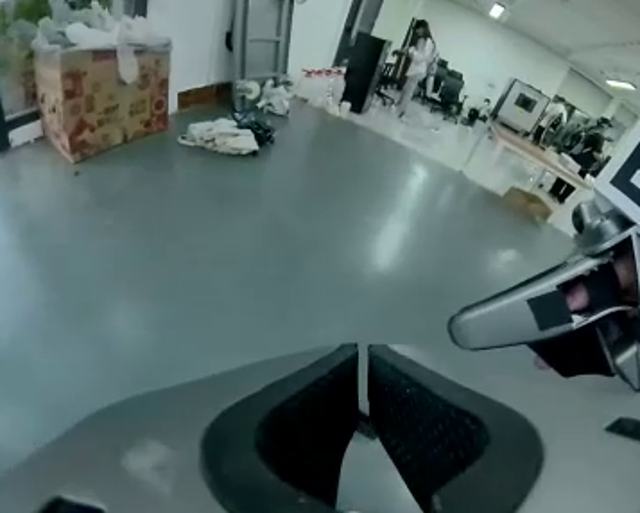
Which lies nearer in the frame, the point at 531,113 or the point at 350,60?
the point at 531,113

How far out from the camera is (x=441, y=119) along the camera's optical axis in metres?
5.070

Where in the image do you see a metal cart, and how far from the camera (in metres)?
[260,6], 1.435 metres

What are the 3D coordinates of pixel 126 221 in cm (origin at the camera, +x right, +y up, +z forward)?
(-72.4, 10.9, 91.9)

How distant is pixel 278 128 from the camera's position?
1.776m

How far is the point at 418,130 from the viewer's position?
3.849 m

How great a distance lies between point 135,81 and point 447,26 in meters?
6.968

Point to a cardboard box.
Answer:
[104, 97]

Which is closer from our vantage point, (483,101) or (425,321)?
(425,321)

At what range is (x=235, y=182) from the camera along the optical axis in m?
1.237

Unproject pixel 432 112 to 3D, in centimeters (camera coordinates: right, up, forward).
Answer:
(251.9, 325.9, 523.8)

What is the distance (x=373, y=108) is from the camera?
395.4 centimetres

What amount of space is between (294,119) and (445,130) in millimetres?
3800

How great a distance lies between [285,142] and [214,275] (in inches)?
43.32

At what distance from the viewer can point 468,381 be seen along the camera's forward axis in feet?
2.551

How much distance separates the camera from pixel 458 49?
4825 millimetres

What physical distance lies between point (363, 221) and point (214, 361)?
856 mm

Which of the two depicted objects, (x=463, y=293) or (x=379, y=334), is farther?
(x=463, y=293)

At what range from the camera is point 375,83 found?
316.6cm
